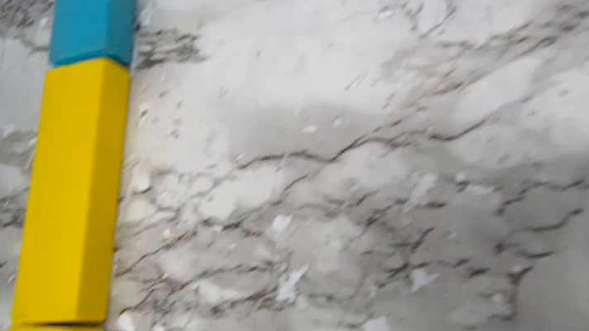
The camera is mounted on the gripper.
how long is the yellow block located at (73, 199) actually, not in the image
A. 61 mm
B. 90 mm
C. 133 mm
B
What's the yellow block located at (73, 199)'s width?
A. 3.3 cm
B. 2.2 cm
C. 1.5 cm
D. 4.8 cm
A
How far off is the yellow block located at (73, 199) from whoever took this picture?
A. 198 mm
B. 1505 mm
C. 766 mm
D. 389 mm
A
